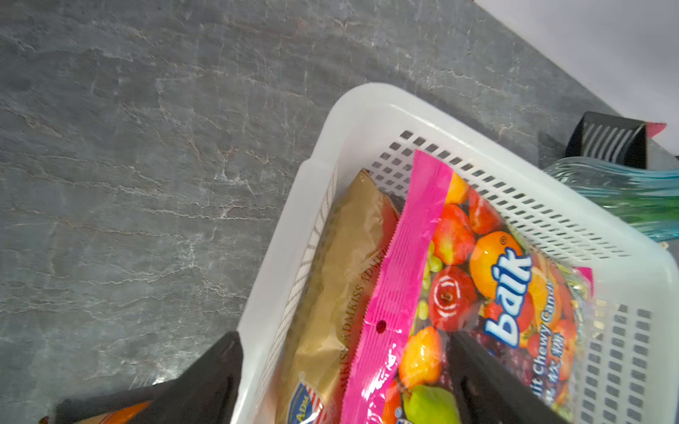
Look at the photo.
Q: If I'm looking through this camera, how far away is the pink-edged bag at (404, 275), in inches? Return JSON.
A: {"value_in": 6.2}
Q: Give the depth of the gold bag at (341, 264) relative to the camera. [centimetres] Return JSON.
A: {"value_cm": 18.1}
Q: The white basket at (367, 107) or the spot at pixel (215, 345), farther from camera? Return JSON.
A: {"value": "white basket at (367, 107)"}
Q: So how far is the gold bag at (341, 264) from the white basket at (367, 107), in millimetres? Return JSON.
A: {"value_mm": 105}
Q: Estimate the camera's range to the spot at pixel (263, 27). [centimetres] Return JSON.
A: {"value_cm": 23.1}
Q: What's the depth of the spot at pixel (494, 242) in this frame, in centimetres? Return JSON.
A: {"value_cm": 18.0}
